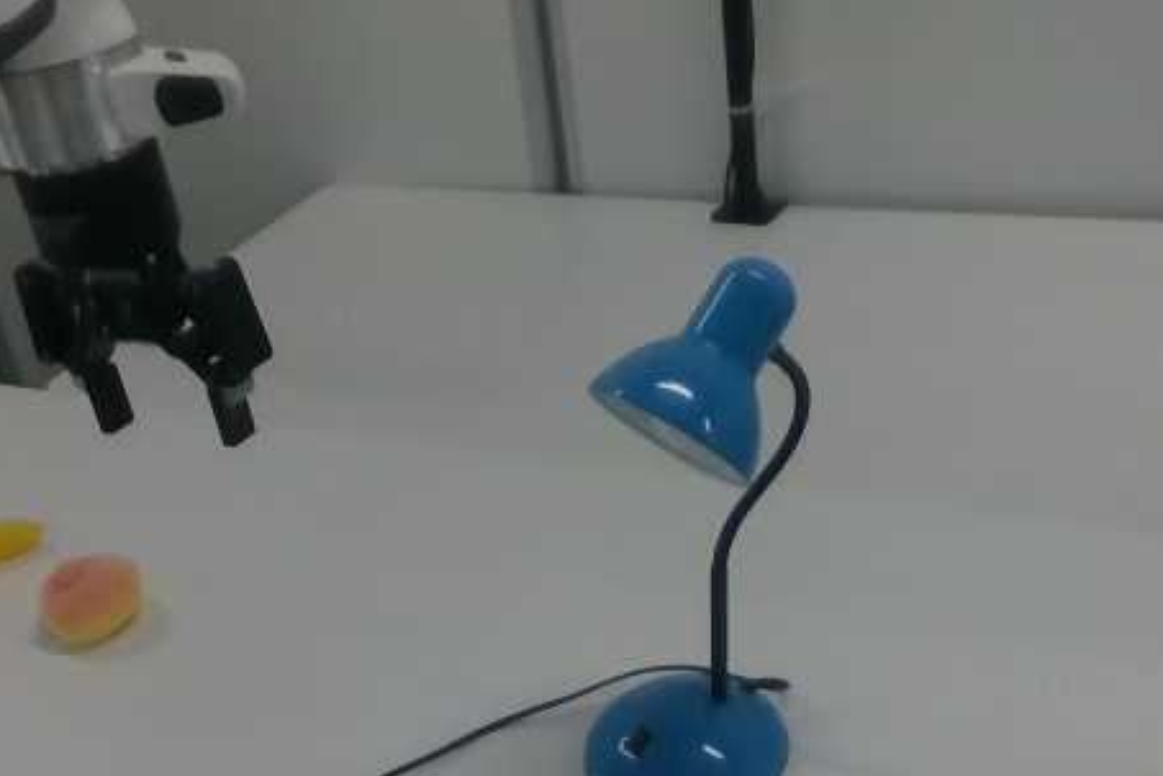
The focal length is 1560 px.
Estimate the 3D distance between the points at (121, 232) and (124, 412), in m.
0.146
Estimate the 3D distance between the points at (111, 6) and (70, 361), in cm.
20.8
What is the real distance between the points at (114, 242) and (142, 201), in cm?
2.6
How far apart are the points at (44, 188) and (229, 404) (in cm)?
14.5
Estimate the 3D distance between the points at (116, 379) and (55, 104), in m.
0.192
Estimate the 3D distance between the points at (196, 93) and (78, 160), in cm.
6.8
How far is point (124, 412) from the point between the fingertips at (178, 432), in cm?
4.4
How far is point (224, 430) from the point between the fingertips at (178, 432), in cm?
4.9
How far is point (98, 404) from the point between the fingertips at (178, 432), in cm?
5.0
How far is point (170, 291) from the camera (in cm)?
82.0
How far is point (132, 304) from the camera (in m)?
0.825
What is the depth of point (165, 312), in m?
0.829
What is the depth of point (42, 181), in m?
0.801
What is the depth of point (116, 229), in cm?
79.6
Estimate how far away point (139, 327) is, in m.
0.834
